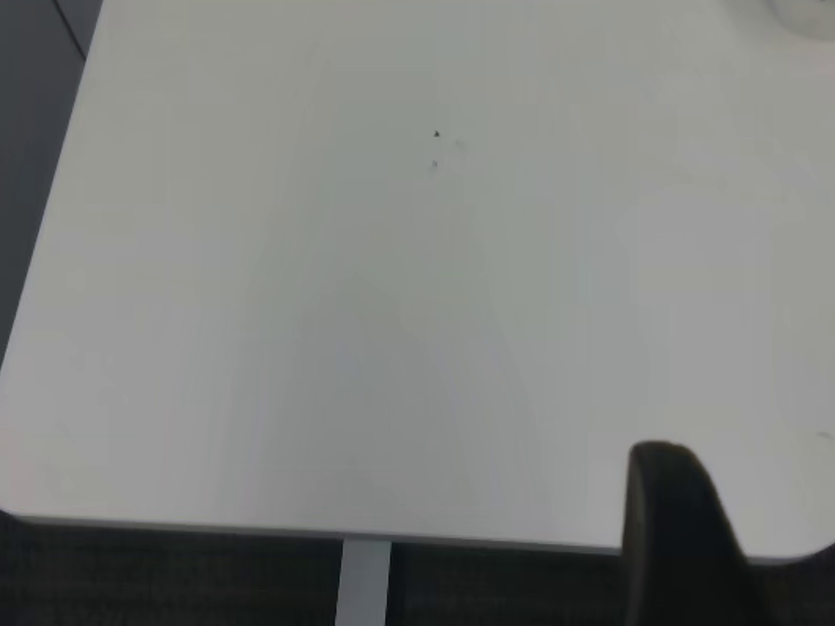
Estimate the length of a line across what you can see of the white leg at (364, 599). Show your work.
Actual size ~ 5.9 cm
Edge pixels: (338, 597), (386, 601)
Apparent size = sqrt((386 - 338)**2 + (601 - 597)**2) = 48 px
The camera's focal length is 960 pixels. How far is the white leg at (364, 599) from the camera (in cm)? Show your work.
Depth = focal length * actual size / apparent size = 960 * 5.9 / 48 = 118.0 cm
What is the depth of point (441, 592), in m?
1.18
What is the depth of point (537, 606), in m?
1.18
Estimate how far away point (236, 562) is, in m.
1.21
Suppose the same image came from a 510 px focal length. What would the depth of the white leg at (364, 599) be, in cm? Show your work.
Depth = focal length * actual size / apparent size = 510 * 5.9 / 48 = 62.7 cm
